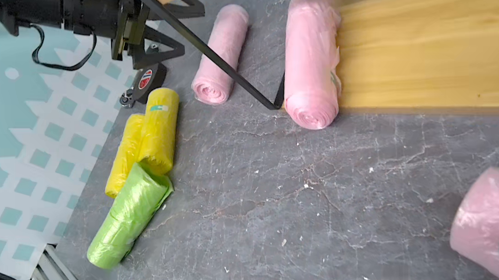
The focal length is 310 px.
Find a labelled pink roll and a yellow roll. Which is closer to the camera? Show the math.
Labelled pink roll: pixel (313, 85), depth ≈ 26.5 cm
Yellow roll: pixel (161, 115), depth ≈ 47.8 cm
Compare the depths: 26.5 < 47.8
Closer: labelled pink roll
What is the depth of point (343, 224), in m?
0.260
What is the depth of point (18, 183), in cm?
62.8
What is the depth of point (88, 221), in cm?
58.3
